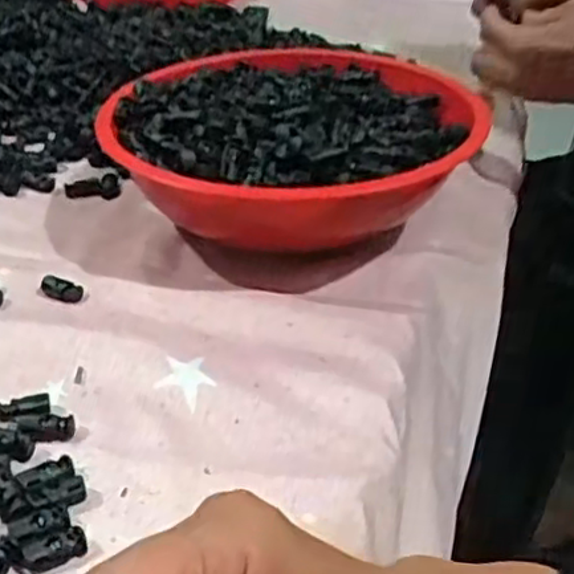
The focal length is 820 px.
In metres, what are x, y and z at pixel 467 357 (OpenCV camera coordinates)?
(0.115, 0.046, 0.541)

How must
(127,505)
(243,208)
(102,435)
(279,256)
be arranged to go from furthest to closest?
(279,256) > (243,208) > (102,435) > (127,505)

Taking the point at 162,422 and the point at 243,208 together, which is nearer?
the point at 162,422

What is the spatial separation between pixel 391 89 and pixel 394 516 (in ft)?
1.04

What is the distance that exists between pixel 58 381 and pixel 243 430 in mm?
106

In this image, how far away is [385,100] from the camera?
571 mm

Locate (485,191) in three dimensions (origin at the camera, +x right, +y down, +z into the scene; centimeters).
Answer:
(14.6, -6.9, 64.3)

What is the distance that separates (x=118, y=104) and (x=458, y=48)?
460 mm

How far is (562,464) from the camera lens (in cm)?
70.1

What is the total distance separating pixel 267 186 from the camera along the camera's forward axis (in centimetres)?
46.1

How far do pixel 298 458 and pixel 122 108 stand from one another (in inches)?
11.12

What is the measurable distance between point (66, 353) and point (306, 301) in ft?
0.47

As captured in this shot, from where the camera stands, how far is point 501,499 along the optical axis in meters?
0.72

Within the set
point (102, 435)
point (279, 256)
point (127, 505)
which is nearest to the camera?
point (127, 505)

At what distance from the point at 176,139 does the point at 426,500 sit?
26.0cm

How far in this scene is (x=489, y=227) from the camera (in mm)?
607

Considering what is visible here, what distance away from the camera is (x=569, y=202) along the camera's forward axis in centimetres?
79.2

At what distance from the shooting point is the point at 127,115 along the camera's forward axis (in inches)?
21.58

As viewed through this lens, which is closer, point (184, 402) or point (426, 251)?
point (184, 402)

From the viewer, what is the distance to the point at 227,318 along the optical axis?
47.7 centimetres

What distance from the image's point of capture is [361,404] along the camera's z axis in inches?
16.62

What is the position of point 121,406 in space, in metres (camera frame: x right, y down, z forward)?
(-0.086, 0.062, 0.419)
